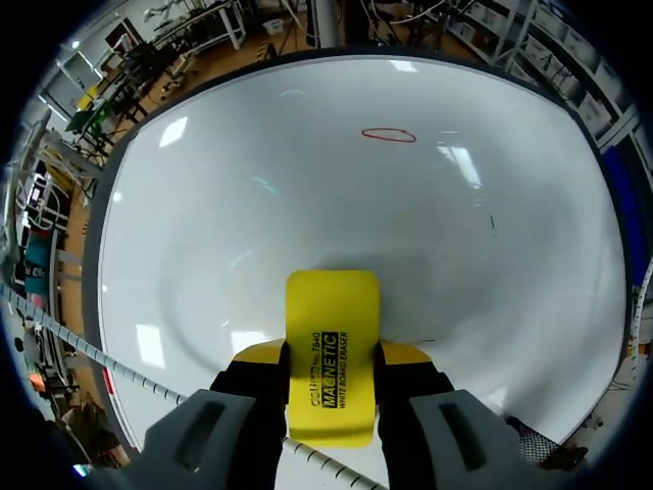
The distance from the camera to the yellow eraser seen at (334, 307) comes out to 10 cm.
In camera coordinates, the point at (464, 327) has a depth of 12 cm.
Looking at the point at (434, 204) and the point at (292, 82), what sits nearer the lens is the point at (434, 204).
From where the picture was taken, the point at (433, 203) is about 14 cm away.
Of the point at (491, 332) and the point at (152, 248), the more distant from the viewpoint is the point at (152, 248).
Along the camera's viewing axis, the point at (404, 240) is 14 cm out.
